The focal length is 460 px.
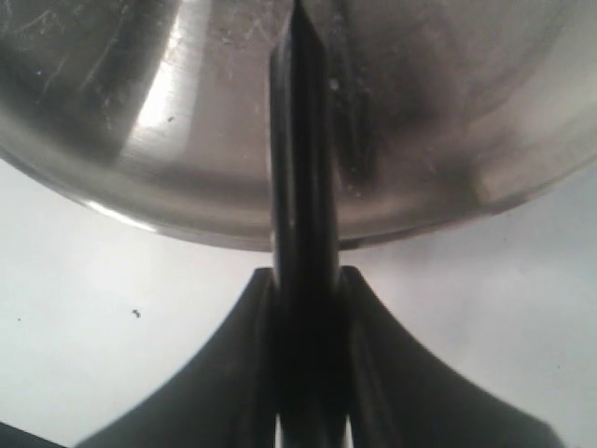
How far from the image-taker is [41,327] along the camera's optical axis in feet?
0.61

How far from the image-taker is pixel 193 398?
73 millimetres

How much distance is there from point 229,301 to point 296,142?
8.8 centimetres

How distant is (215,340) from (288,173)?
3.8 centimetres

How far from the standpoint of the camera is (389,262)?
15.2 centimetres

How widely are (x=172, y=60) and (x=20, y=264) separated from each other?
10.7 cm

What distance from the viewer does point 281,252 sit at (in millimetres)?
100

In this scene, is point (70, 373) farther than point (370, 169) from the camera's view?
Yes

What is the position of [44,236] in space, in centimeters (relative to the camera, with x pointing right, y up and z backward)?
(-9.6, -1.2, -17.6)

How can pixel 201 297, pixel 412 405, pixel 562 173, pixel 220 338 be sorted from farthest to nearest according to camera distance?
1. pixel 201 297
2. pixel 562 173
3. pixel 220 338
4. pixel 412 405

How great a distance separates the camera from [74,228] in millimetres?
172

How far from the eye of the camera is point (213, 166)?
0.478ft

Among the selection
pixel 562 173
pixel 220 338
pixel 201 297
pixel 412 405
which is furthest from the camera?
pixel 201 297

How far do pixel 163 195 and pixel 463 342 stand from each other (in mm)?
110

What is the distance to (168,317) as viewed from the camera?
174mm

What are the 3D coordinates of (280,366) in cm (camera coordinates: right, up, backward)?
(-0.4, -3.5, -10.0)

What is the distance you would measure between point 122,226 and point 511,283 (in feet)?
0.44

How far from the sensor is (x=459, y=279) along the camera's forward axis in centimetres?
14.9

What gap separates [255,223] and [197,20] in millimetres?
63

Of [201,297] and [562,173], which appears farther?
[201,297]

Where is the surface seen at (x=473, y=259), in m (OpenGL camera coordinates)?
(0.056, -0.018, -0.146)

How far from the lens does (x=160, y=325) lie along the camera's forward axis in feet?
0.58
